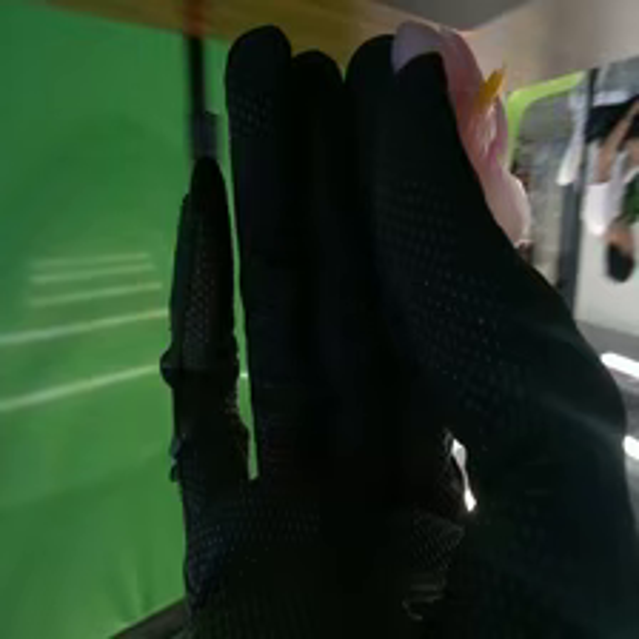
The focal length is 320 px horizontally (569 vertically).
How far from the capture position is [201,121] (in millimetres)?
349

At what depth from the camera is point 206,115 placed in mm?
351

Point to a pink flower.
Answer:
(494, 164)
